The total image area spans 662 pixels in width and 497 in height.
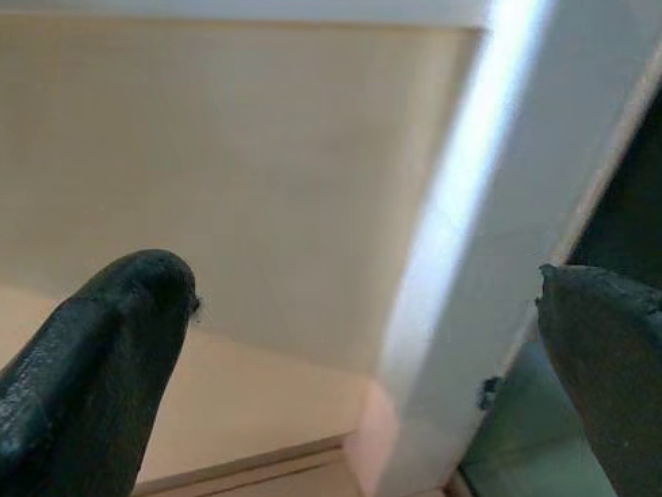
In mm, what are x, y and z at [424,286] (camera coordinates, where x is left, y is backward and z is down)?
(-108, -644, 44)

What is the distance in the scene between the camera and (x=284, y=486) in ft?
3.126

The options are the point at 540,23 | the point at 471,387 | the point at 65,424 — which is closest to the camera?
the point at 65,424

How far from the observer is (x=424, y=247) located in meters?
0.629

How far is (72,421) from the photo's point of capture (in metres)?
0.061

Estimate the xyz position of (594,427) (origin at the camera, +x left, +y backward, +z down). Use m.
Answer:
(-0.041, -0.088, 0.028)

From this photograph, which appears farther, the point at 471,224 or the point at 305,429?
the point at 305,429

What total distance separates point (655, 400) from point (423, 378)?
66.1 centimetres

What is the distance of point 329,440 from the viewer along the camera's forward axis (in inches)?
36.47

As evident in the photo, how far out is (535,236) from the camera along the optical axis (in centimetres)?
58.3

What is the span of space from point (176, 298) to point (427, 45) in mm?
423

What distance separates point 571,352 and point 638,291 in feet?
0.058

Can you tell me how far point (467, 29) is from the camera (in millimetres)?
458

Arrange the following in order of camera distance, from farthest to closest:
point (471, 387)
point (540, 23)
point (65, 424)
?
1. point (471, 387)
2. point (540, 23)
3. point (65, 424)

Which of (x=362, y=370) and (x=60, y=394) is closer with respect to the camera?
(x=60, y=394)

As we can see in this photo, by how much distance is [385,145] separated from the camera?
0.535 m

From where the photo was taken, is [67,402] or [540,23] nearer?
[67,402]

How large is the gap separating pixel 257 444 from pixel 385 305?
325 millimetres

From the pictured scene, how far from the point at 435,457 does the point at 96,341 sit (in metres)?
0.897

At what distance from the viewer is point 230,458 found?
0.856m

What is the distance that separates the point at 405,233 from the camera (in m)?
0.633

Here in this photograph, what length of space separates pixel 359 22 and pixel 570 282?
37.8 centimetres

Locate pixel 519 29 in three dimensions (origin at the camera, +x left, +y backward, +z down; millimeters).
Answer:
(-154, -446, -180)
